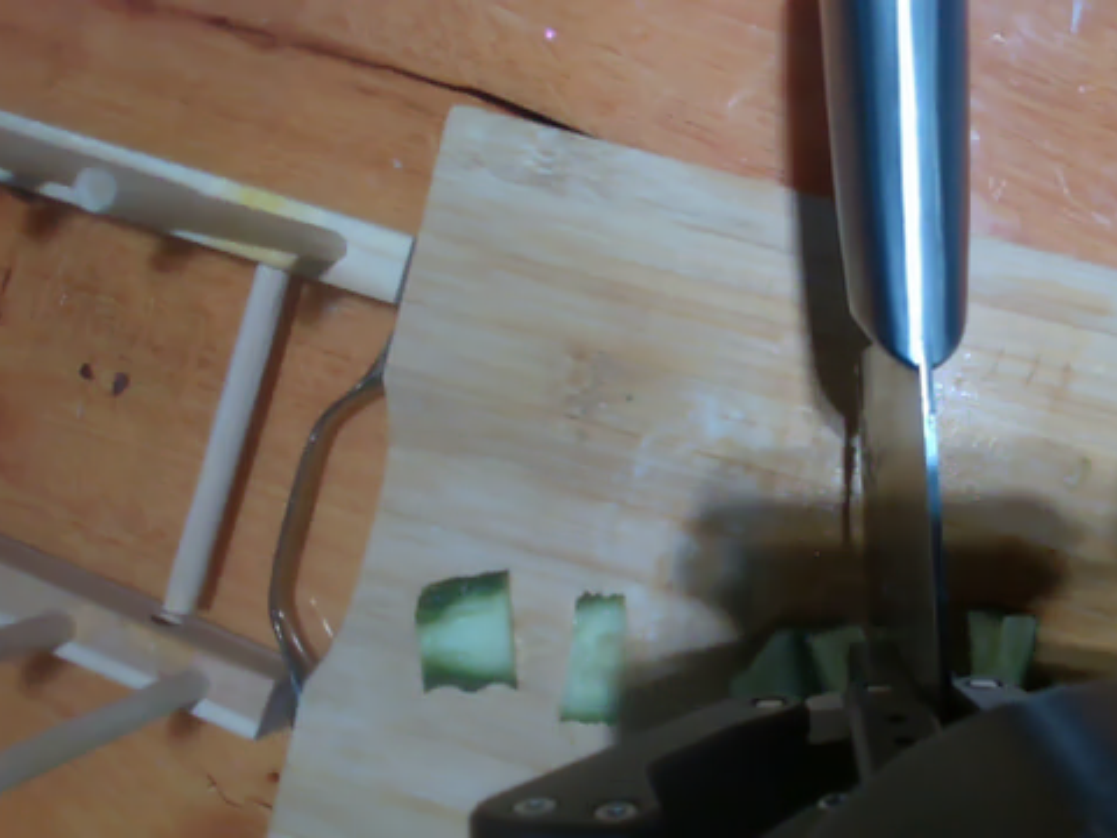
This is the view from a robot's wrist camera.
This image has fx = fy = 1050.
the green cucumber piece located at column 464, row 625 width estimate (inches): 1
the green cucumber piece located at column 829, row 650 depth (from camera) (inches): 11
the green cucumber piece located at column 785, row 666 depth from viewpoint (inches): 11
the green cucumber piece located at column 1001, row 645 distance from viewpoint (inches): 10
